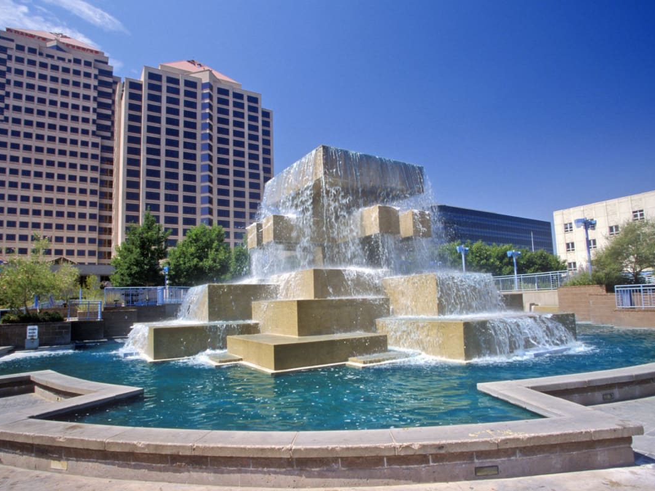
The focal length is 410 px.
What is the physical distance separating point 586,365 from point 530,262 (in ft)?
169

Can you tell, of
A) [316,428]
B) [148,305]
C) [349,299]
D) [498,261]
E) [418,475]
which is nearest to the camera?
[418,475]

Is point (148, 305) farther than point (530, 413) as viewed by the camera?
Yes

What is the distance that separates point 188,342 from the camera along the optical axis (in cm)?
1146

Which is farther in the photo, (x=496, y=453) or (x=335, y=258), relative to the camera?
(x=335, y=258)

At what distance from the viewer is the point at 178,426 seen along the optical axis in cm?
515

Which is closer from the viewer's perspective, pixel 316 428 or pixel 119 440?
pixel 119 440

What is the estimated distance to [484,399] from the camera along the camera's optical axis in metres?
6.02

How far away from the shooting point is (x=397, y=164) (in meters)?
17.1

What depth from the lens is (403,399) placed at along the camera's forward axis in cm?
630

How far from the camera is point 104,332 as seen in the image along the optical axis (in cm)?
1860

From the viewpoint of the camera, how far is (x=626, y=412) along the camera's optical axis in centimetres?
561

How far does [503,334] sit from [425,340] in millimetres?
1937

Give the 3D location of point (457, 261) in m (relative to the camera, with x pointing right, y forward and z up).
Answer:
(15.58, 50.12, -1.88)

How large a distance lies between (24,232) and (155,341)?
86432 millimetres

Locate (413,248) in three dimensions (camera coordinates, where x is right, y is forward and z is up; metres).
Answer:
(3.46, 16.76, -0.11)

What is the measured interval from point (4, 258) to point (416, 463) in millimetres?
79202

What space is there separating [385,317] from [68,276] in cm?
1863

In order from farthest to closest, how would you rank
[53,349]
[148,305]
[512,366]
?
1. [148,305]
2. [53,349]
3. [512,366]

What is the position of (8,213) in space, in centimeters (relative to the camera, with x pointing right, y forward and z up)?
(-6108, 7828, 617)

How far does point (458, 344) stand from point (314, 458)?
6.84m

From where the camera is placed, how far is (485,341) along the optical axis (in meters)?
9.99

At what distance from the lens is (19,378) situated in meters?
7.80
